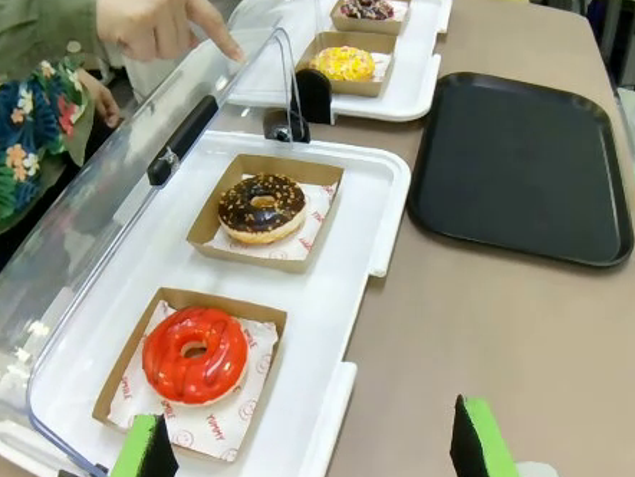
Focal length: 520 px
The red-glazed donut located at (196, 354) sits 0.424 meters from the camera.
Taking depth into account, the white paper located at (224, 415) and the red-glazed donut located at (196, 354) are 0.058 meters apart.
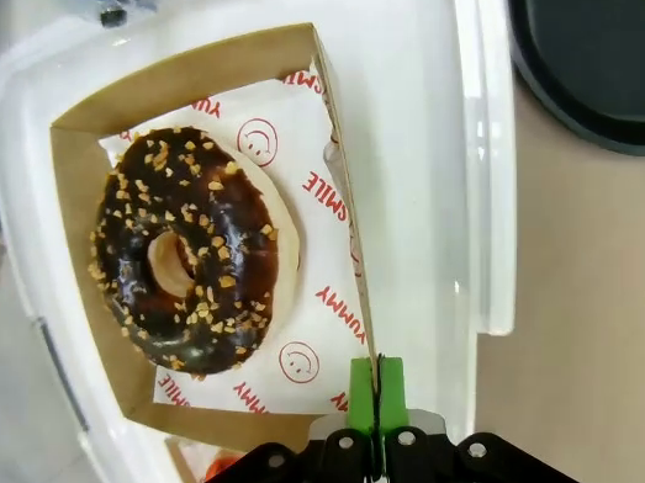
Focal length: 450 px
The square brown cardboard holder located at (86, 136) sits 0.185 meters from the camera.
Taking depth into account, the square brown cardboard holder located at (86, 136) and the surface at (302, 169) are 0.107 meters apart.
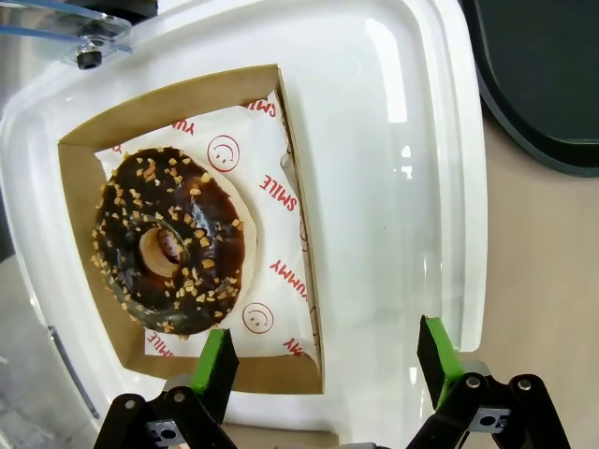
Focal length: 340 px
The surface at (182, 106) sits 0.144 meters from the camera.
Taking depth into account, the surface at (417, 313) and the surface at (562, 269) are 0.083 meters apart.
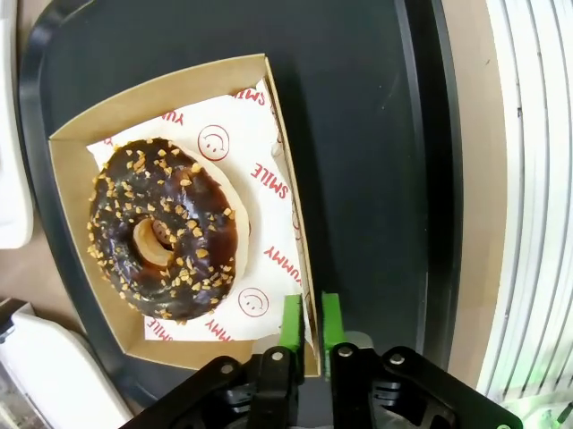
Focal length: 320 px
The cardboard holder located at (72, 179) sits 0.154 meters from the camera.
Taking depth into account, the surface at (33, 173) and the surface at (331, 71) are 0.215 meters apart.
